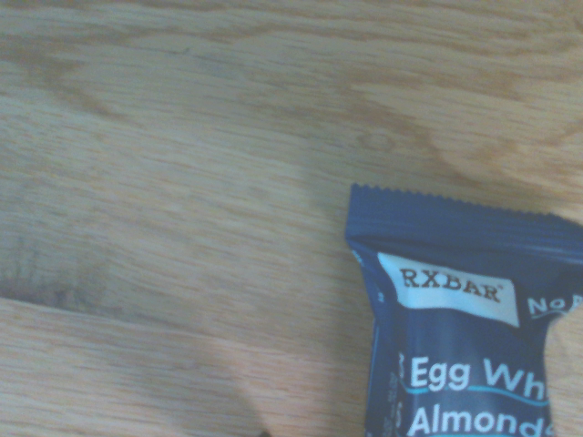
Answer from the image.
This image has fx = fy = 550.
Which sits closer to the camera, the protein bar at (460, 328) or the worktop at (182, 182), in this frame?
the protein bar
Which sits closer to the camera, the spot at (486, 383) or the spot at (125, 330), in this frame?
the spot at (486, 383)
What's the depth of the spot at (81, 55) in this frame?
0.140m
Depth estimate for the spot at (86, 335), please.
0.143m
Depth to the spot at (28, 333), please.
0.143m
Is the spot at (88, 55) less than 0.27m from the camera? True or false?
true
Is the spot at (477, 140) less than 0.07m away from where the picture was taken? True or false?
false
